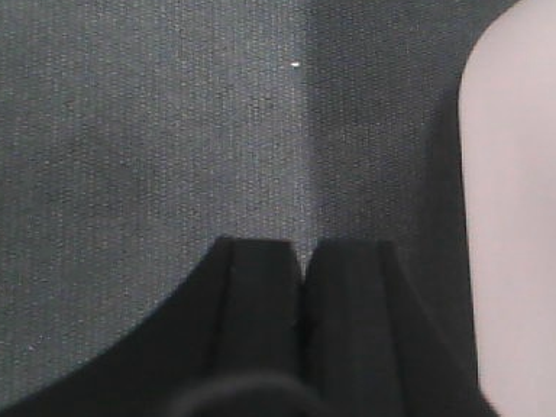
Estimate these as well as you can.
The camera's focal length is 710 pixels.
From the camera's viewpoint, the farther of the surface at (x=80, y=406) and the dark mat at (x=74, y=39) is the dark mat at (x=74, y=39).
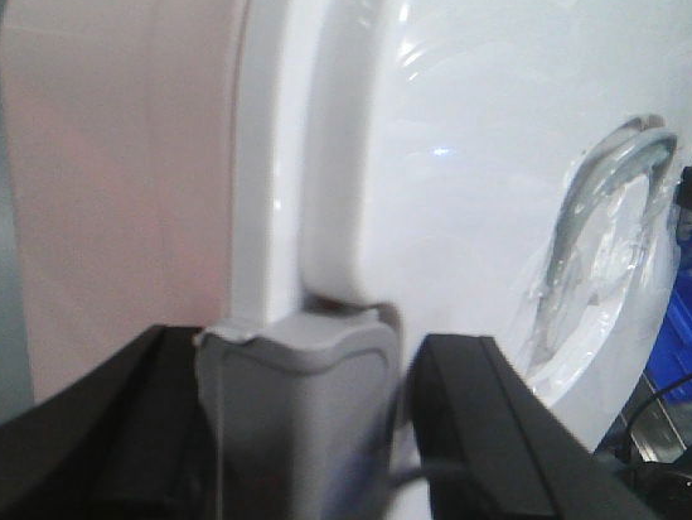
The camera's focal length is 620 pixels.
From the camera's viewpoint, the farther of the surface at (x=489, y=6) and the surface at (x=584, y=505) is the surface at (x=489, y=6).
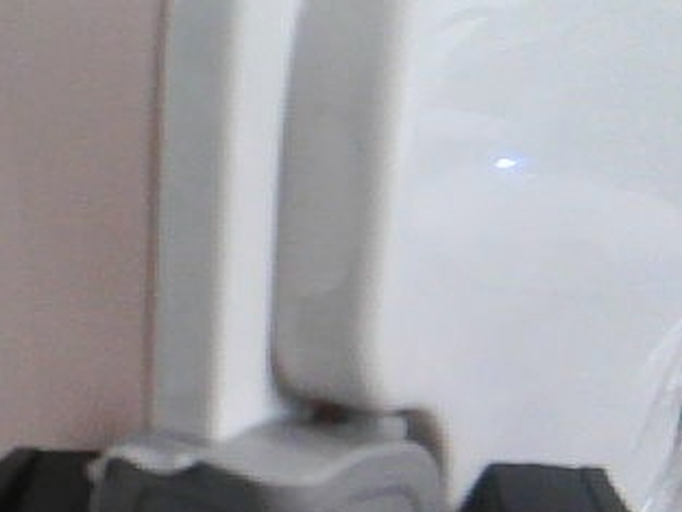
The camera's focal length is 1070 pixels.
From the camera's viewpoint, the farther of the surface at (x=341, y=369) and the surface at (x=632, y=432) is the surface at (x=632, y=432).
